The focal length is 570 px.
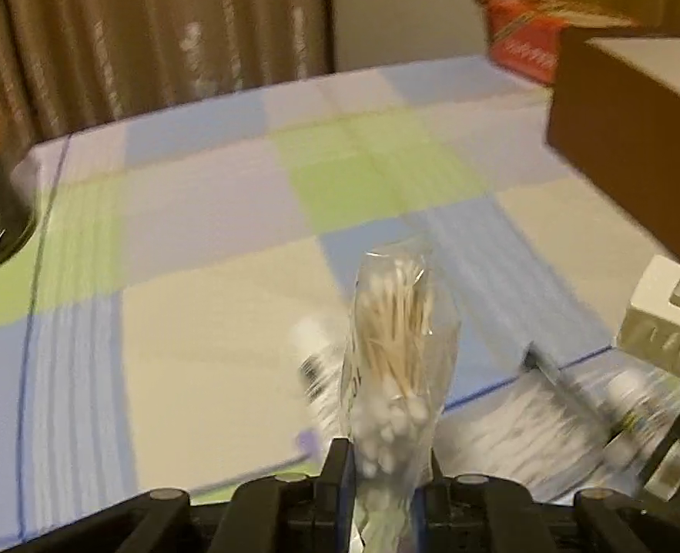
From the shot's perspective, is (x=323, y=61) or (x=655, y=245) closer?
(x=655, y=245)

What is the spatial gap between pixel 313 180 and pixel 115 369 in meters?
0.227

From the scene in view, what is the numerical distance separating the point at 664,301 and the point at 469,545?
0.120 meters

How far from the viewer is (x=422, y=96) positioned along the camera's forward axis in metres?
0.593

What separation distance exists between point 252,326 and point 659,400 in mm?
241

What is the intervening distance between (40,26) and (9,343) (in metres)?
1.179

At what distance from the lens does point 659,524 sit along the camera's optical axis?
0.074 meters

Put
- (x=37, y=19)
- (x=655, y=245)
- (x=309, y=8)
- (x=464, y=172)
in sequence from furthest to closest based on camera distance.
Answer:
(x=309, y=8) > (x=37, y=19) > (x=464, y=172) > (x=655, y=245)

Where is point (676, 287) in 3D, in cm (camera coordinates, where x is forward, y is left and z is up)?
(17.1, -11.3, -0.2)

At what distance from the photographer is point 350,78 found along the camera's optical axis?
2.094ft

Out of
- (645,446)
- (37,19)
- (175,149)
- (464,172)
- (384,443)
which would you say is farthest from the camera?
(37,19)

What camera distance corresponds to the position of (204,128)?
0.559 meters

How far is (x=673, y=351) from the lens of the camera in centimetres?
17.3

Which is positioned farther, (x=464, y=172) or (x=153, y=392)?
(x=464, y=172)

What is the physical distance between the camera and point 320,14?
140.7 centimetres

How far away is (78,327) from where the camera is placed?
35.8cm

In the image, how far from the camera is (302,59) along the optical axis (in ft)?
4.875

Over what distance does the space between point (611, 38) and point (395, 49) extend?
747 millimetres

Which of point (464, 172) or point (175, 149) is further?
point (175, 149)

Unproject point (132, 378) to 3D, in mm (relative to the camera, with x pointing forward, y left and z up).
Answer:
(324, 125, -59)

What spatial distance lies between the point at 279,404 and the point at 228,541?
233 millimetres

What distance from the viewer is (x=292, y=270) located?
39.0cm

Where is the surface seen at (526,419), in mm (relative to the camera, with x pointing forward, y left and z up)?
(264, -91, -69)
